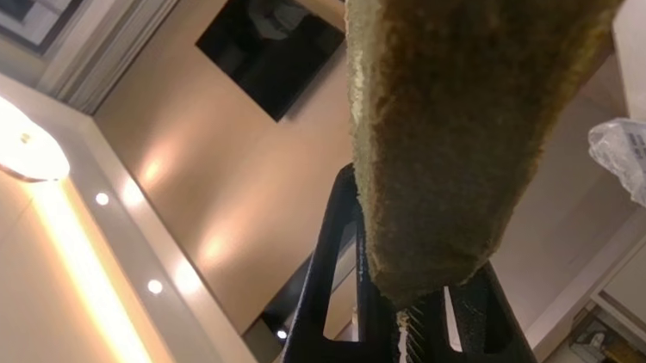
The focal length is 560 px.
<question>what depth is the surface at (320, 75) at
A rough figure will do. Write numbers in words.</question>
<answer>three hundred sixty-three centimetres</answer>
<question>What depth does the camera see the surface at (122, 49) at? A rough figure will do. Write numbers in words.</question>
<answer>four hundred fifty-four centimetres</answer>
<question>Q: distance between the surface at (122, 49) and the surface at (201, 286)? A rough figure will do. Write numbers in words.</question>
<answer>two hundred sixteen centimetres</answer>
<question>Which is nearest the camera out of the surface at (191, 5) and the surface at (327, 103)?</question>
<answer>the surface at (327, 103)</answer>
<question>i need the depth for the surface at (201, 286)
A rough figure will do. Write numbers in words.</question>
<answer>three hundred fifty-six centimetres</answer>
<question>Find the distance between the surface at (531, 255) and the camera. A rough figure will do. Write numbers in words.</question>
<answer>three hundred forty-five centimetres</answer>
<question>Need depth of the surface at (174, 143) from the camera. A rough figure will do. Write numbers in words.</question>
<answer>four hundred fourteen centimetres</answer>
